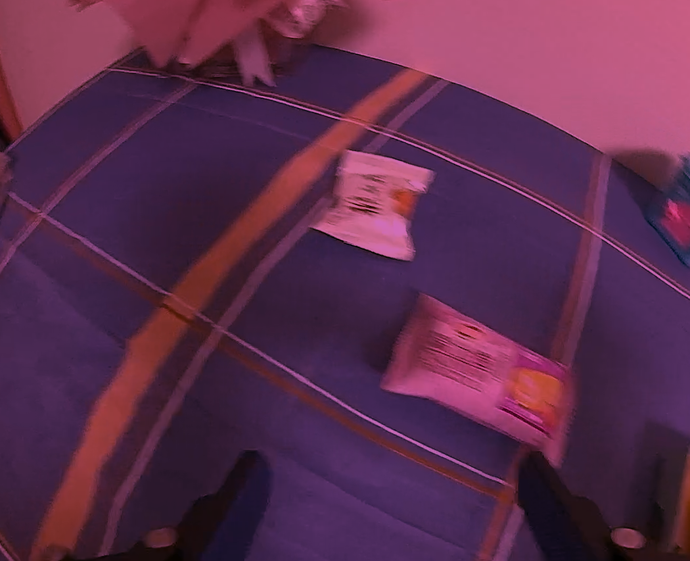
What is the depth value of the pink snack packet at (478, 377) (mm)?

Roughly 184 millimetres

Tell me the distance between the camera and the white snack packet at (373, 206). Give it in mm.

Roughly 264 millimetres

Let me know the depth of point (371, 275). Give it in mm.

Roughly 255 millimetres

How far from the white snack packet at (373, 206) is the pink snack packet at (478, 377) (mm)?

Roughly 133 millimetres

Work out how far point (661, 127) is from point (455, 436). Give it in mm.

Roughly 393 millimetres

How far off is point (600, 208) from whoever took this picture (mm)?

Roughly 312 millimetres

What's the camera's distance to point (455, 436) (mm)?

Roughly 199 millimetres

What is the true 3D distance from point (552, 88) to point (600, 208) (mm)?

Roughly 151 millimetres

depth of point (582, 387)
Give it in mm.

Roughly 216 millimetres

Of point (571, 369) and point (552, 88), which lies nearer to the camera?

Point (571, 369)

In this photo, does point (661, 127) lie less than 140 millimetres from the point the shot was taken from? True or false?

False

